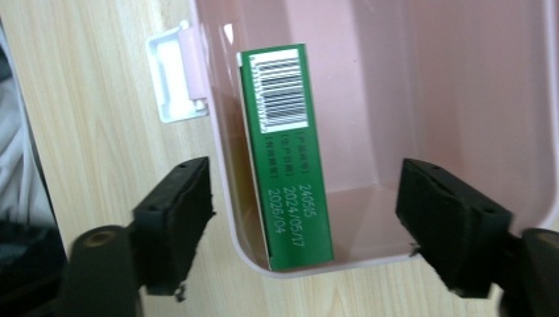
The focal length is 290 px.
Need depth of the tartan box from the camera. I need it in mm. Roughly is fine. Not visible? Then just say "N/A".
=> N/A
Point to the pink box. Not visible? Then just say "N/A".
=> (462, 99)
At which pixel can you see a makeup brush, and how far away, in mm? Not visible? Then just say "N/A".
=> N/A
